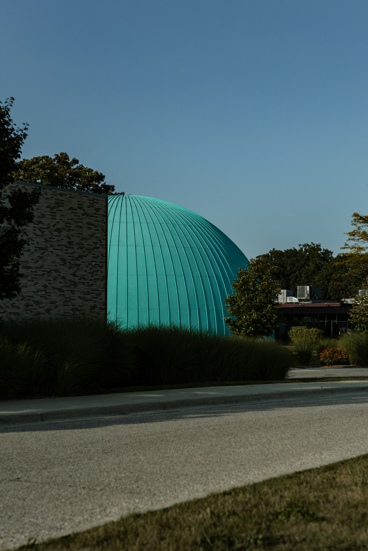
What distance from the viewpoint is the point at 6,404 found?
11.3m

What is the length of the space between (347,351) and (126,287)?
506 inches

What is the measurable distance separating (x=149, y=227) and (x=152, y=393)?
23716 millimetres

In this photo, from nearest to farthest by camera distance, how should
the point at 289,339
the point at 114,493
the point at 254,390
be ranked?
the point at 114,493 < the point at 254,390 < the point at 289,339

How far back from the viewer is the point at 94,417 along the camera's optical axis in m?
10.6

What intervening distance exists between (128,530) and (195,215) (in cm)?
3931

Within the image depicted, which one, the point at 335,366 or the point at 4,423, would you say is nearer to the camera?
the point at 4,423

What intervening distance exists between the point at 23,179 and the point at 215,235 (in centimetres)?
1643

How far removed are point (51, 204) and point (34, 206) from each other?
2.93 ft

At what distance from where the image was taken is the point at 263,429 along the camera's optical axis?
9023 mm

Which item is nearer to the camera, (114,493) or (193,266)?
(114,493)

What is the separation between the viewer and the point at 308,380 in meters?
18.3

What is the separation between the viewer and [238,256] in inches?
1572

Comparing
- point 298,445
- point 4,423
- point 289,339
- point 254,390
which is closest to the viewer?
point 298,445

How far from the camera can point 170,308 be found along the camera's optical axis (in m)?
32.2

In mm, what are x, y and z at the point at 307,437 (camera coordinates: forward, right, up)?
(8242, 1826, -2403)

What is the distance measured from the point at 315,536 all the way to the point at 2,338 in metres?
10.6

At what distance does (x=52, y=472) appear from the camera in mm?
6207

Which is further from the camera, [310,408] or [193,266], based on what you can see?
[193,266]

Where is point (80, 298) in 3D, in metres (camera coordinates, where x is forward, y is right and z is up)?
(23.47, -4.36, -0.95)

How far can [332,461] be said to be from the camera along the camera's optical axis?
6.62m

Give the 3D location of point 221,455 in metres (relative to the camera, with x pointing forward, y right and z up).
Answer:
(7.05, 0.48, -2.28)

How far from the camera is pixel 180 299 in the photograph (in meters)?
32.8
